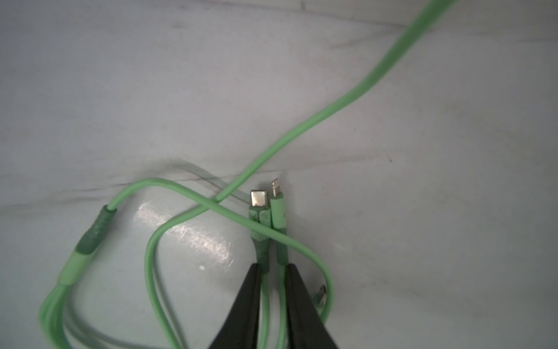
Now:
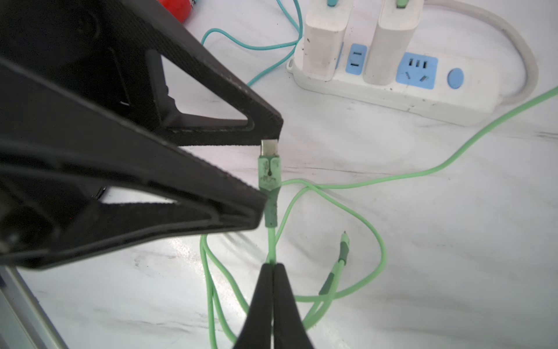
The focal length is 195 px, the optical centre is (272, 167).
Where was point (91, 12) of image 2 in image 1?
moved
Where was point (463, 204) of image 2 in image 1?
[412, 206]
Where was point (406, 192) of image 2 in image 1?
[309, 201]
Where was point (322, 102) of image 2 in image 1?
[113, 15]
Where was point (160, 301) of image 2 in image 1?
out of view
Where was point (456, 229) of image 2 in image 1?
[396, 253]
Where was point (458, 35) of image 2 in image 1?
out of view
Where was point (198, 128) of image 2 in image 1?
moved
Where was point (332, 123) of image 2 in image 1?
[147, 70]
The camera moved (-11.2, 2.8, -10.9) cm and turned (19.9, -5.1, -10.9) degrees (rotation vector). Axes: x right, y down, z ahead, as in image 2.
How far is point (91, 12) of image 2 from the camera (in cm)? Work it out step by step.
Same point in image 1: it moved, so can't triangulate
Estimated depth ~ 6.2 cm
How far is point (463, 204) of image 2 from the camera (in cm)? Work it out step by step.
Same point in image 1: (412, 206)
Lens distortion: small
Corrected for the turn = (412, 206) rotated by (-19.9, 5.1, 10.9) degrees = (450, 329)
Shift in y = 329 - 204 = 125 px
Pixels from centre = 329 - 167 = 162 px
Depth = (focal length * move down - pixels from centre * move ahead) / shift = (195 * 2.8 - 162 * (-10.9)) / 125 = (546 - (-1765.8)) / 125 = 2311.8 / 125 = 18.5 cm
